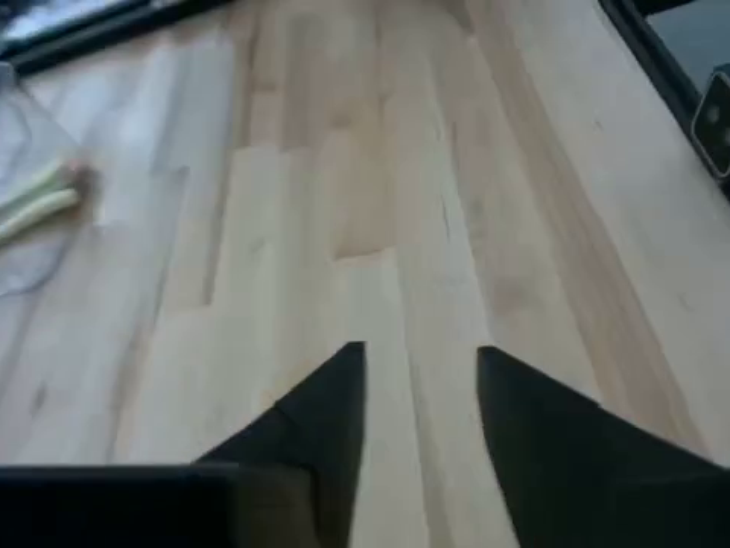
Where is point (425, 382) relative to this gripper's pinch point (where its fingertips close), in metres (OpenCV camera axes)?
(0.020, 0.038, 0.154)

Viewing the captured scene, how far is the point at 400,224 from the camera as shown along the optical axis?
0.328 m

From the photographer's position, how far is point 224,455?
61 mm

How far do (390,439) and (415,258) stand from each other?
112mm

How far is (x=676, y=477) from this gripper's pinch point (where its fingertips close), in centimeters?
6.5

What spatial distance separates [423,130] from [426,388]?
0.203m

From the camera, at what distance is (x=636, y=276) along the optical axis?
0.852 feet

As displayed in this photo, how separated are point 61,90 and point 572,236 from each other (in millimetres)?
609

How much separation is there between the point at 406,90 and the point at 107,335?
296 mm

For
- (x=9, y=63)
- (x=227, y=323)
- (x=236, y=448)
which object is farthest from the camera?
(x=9, y=63)

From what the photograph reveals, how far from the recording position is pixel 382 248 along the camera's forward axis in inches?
12.66

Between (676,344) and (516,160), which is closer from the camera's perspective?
(676,344)

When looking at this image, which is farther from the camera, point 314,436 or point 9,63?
point 9,63

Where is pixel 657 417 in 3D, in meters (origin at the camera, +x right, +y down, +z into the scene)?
(0.134, 0.066, 0.220)

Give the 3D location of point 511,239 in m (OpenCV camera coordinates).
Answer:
(0.089, -0.021, 0.296)

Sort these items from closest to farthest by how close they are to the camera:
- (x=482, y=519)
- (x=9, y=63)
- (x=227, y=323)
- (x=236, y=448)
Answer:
(x=236, y=448) → (x=482, y=519) → (x=227, y=323) → (x=9, y=63)

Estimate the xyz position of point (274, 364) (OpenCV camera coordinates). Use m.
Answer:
(-0.054, 0.055, 0.298)

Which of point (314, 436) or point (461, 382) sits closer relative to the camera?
point (314, 436)

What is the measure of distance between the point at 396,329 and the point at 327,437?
22.1 centimetres

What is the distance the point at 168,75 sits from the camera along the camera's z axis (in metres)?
0.537

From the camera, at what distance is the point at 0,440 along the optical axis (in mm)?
330

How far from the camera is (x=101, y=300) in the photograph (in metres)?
0.376

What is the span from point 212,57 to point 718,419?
54.0 centimetres

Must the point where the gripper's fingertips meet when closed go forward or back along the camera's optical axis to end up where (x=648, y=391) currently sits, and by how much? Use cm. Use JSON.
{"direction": "forward", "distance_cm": 11.8}

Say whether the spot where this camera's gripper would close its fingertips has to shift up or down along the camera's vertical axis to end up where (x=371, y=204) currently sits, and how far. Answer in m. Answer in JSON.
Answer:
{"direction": "up", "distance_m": 0.068}

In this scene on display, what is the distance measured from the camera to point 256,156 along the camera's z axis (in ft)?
1.363

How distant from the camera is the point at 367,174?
365mm
